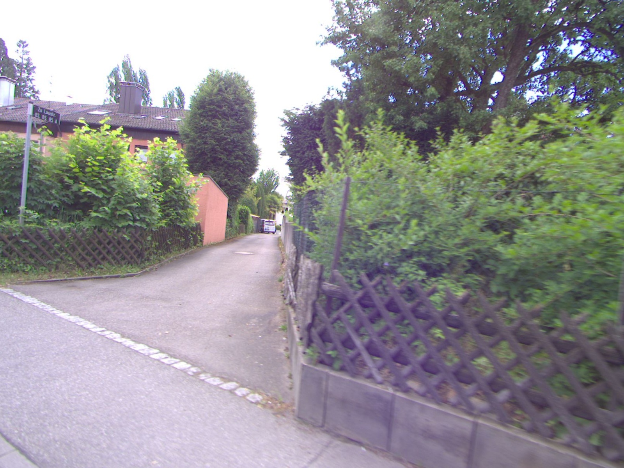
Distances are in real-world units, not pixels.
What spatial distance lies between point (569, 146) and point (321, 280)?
73.3 inches

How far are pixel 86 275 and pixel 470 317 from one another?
23.9 ft

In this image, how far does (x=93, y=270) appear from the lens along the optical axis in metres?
7.92

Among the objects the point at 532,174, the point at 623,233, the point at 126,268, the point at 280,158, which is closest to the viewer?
the point at 623,233

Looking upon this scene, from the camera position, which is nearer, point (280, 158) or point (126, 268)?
point (126, 268)

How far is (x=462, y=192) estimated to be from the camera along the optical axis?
4.54 metres

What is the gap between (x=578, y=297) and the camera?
306cm

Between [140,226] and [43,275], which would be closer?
[43,275]

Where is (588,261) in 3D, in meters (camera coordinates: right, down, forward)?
(1.94, 0.18, 2.58)

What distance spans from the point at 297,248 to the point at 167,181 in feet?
21.9

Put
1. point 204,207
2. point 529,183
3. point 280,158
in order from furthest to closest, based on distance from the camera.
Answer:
point 204,207
point 280,158
point 529,183

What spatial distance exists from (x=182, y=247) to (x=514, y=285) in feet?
35.7

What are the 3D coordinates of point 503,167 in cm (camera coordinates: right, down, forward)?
(170, -57, 333)

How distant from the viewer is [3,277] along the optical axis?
6686 millimetres

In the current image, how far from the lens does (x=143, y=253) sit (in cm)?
888

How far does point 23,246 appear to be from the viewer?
23.0 ft

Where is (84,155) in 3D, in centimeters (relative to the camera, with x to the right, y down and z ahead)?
(-493, -164, 879)

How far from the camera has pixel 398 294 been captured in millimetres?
3046

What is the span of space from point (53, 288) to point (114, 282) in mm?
1151

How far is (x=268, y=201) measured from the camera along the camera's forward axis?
197ft

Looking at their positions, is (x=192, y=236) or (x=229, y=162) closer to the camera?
(x=192, y=236)

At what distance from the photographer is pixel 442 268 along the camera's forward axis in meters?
3.30

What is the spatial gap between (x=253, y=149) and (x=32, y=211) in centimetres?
1729
